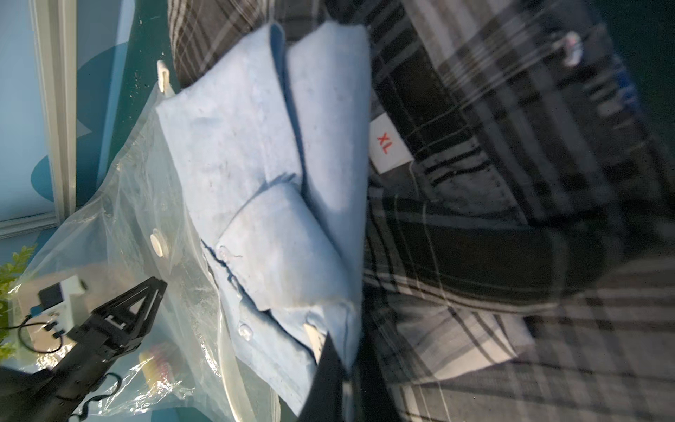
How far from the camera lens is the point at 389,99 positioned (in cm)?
9.2

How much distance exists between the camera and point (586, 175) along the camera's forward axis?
68 mm

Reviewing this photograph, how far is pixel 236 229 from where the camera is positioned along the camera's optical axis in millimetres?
111

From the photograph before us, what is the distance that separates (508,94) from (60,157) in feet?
2.130

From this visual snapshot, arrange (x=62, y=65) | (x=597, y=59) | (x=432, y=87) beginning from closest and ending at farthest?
(x=597, y=59), (x=432, y=87), (x=62, y=65)

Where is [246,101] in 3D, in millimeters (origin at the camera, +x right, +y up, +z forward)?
(-34, 37, 90)

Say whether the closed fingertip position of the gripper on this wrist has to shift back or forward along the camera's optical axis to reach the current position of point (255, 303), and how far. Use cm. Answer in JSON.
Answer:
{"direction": "forward", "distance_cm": 3.4}

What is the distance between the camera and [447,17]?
7.5 centimetres

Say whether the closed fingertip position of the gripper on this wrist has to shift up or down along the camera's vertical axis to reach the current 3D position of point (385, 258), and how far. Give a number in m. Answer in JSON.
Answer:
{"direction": "up", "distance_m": 0.027}

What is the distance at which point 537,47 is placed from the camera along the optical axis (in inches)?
2.59

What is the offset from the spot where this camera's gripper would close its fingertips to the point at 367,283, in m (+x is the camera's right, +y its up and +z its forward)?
(0.012, 0.012, 0.031)

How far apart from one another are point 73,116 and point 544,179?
1.800ft

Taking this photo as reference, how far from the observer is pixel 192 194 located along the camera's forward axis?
144mm

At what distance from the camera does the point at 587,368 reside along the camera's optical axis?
83 mm

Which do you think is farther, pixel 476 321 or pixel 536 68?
pixel 476 321

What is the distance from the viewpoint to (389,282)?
11.5cm

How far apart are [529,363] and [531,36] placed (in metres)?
0.108

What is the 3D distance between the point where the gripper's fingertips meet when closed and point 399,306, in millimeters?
37

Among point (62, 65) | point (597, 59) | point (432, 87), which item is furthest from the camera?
point (62, 65)

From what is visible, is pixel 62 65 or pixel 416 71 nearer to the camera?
pixel 416 71

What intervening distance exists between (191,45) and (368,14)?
0.455 ft

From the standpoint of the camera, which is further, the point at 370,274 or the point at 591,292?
the point at 370,274

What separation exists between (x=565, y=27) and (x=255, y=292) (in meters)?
0.142

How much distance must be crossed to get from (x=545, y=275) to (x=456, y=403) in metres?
0.081

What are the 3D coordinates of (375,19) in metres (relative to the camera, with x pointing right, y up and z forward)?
(0.015, 0.064, 0.087)

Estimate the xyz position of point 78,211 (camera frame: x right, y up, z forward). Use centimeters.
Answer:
(-62.9, -1.7, 57.7)

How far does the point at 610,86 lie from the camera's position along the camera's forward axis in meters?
0.060
